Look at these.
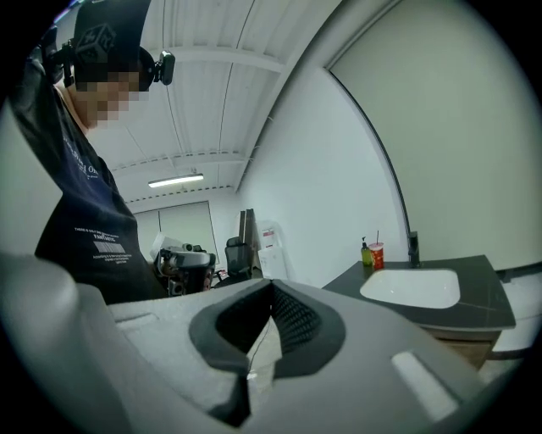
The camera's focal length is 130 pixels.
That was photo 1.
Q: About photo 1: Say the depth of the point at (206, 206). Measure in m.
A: 3.9
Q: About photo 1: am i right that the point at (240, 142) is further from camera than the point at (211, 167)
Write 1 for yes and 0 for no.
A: 0
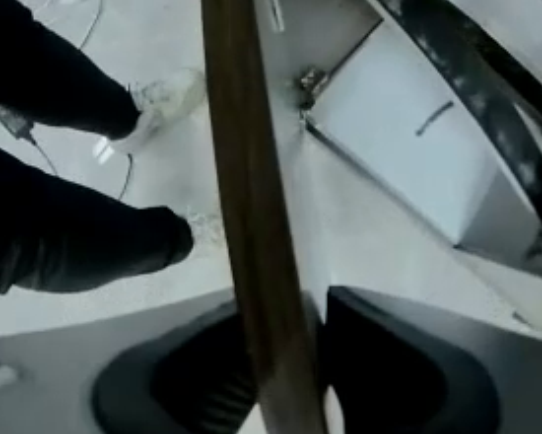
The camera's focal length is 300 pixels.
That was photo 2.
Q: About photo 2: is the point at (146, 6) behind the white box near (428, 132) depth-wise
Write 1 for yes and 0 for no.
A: 1
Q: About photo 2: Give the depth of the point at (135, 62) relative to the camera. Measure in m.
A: 0.7
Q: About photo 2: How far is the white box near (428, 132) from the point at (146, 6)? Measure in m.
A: 0.9
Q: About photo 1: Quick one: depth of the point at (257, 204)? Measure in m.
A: 2.7
